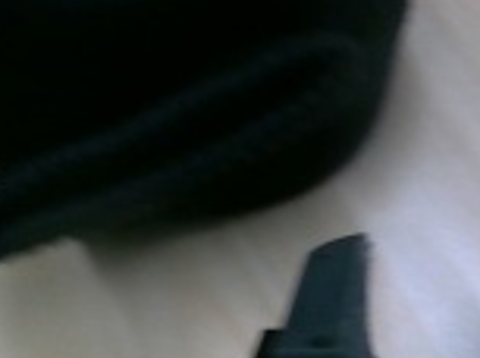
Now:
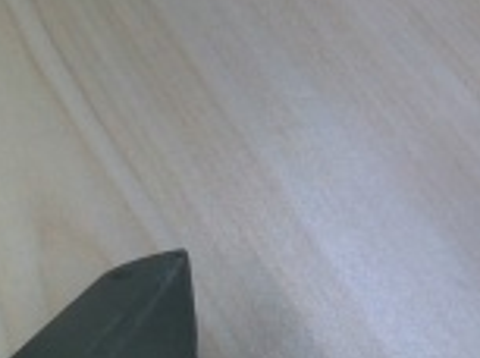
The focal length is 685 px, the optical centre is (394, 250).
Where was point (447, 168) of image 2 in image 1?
out of view
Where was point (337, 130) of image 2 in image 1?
[434, 209]
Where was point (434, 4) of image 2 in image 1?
out of view
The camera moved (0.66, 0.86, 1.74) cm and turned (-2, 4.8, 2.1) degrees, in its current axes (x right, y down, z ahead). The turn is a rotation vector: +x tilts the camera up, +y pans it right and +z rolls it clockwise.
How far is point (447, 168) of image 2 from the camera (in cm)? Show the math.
Match in image 1: out of view, so can't triangulate
Depth by eye ~ 12.3 cm
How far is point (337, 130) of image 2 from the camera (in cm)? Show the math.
Match in image 1: (434, 209)
Lens distortion: small
Without the rotation = (434, 209) rotated by (2, -4.8, -2.1) degrees = (375, 185)
Disparity in y = 185 - 130 = 55 px
Pixels from centre = 185 - 250 = -65 px
Depth = (focal length * move down - pixels from centre * move ahead) / disparity = (685 * 0.86 - (-65) * 1.74) / 55 = (589.1 - (-113.1)) / 55 = 702.2 / 55 = 12.8 cm
